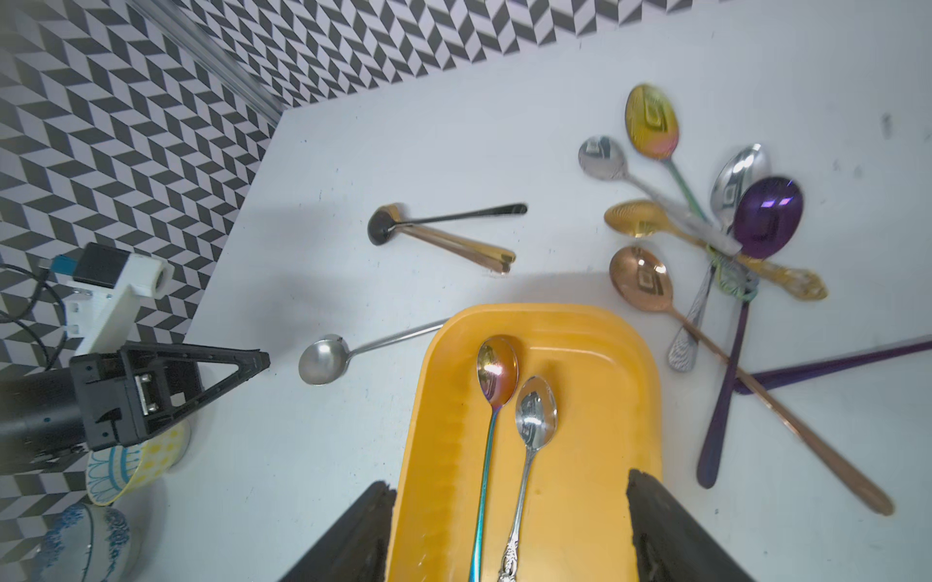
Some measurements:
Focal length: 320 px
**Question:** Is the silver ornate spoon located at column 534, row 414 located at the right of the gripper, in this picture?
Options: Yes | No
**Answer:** Yes

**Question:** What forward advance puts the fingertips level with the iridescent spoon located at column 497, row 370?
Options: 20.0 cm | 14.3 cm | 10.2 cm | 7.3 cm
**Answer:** 14.3 cm

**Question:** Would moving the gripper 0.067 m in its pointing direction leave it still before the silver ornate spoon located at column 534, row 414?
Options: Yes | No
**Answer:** Yes

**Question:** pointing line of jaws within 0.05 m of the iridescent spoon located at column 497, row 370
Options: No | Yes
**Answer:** No

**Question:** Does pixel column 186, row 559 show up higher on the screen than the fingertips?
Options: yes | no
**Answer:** no

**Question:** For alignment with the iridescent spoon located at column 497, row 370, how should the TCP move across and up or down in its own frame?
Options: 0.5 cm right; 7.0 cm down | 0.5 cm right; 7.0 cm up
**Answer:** 0.5 cm right; 7.0 cm down

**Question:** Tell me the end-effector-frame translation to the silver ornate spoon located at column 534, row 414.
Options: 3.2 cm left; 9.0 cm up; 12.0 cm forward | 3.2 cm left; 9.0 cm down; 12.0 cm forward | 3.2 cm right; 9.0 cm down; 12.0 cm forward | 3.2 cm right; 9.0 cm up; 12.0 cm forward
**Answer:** 3.2 cm right; 9.0 cm down; 12.0 cm forward

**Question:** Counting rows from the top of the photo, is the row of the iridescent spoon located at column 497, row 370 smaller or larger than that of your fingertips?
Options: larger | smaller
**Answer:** smaller

